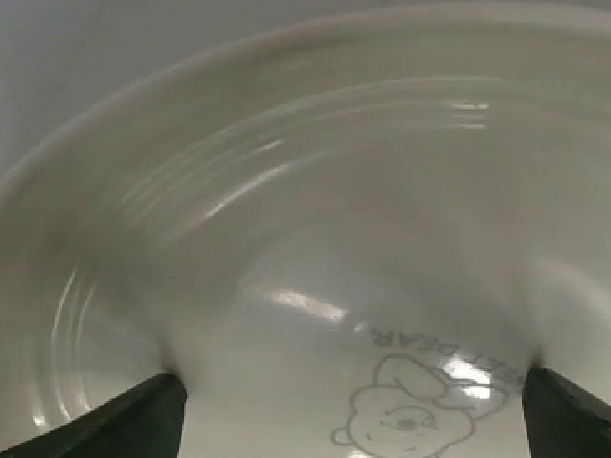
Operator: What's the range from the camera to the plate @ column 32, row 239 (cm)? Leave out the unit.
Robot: 12.7
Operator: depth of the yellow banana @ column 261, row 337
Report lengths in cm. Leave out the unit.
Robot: no yellow banana visible
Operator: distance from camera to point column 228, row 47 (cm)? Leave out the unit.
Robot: 10.6
